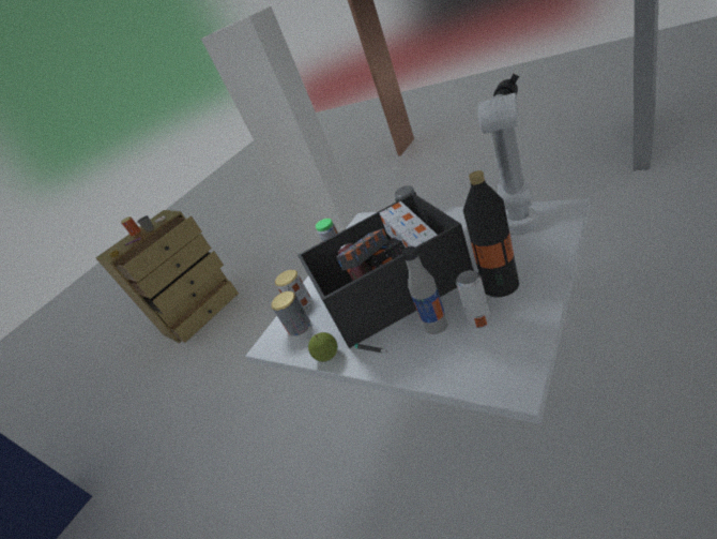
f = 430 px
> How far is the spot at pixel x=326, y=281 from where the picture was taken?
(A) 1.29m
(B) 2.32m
A
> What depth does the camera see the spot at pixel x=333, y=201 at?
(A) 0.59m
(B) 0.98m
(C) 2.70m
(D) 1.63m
C
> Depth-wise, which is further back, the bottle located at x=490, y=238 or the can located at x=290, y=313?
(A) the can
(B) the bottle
A
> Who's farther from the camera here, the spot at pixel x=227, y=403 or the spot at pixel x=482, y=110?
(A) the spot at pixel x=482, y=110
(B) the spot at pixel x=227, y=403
B
